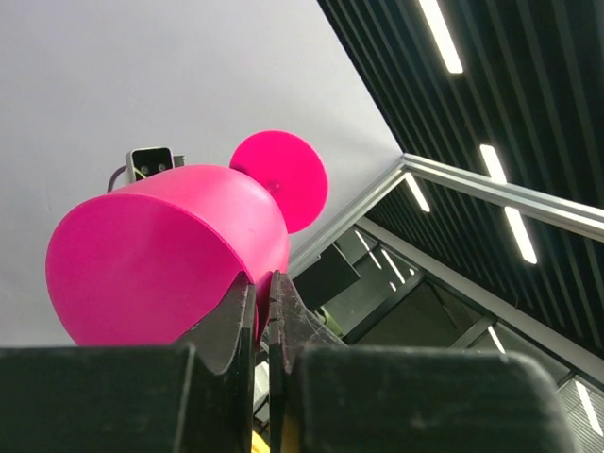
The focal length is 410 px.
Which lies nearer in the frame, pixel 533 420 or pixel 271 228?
pixel 533 420

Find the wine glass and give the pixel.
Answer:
[149, 254]

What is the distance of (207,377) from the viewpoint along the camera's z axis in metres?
0.043

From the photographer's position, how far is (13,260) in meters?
0.672

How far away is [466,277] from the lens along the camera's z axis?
446.3cm

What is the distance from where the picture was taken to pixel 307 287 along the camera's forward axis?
1073 millimetres

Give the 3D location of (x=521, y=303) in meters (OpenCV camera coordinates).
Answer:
(1.995, 0.704, 3.895)

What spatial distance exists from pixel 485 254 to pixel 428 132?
139.4cm

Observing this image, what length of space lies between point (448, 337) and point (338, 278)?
4.008 m

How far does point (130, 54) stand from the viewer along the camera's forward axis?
65.0cm

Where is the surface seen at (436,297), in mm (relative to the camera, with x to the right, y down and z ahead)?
(1564, 837, 4935)

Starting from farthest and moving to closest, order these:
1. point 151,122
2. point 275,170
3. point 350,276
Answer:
point 350,276, point 151,122, point 275,170

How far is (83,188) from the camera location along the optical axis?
68.4 centimetres

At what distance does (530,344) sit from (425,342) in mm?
1152

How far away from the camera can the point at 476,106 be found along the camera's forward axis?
2.469 m

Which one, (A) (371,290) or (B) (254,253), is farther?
(A) (371,290)

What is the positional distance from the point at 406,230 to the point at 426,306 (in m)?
0.921

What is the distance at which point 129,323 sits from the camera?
160 mm
